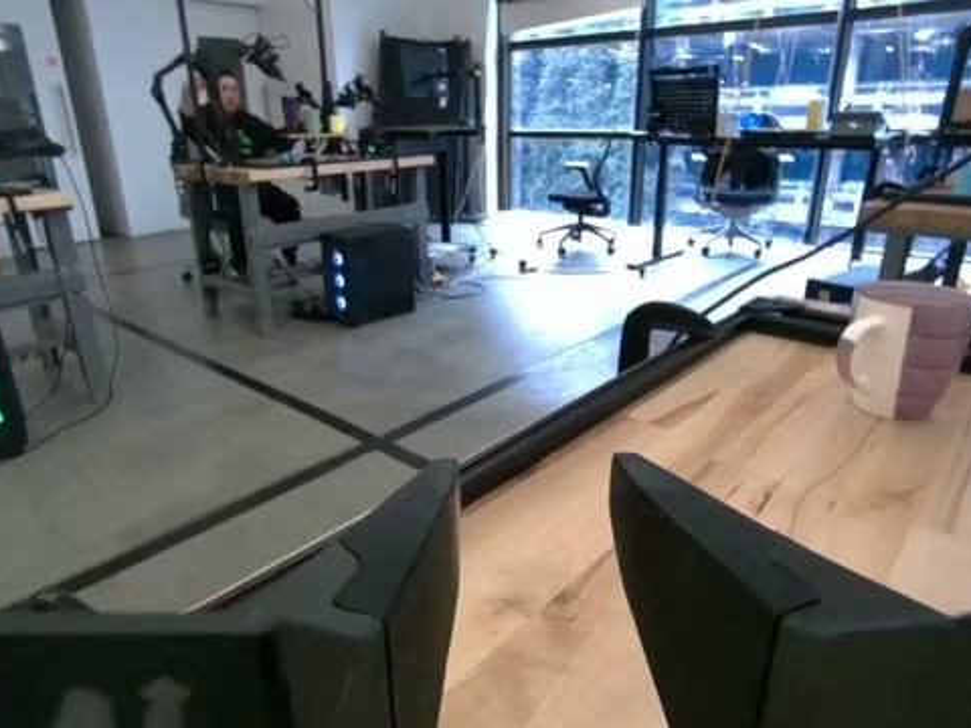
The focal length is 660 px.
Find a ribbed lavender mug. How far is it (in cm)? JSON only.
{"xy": [903, 344], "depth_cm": 51.5}
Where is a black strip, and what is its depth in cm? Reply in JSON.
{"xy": [259, 387], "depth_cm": 269.8}
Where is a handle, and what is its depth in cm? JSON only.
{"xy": [862, 326], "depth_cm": 52.6}
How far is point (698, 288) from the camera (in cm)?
386.5
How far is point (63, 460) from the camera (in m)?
2.19
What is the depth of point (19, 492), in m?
2.02
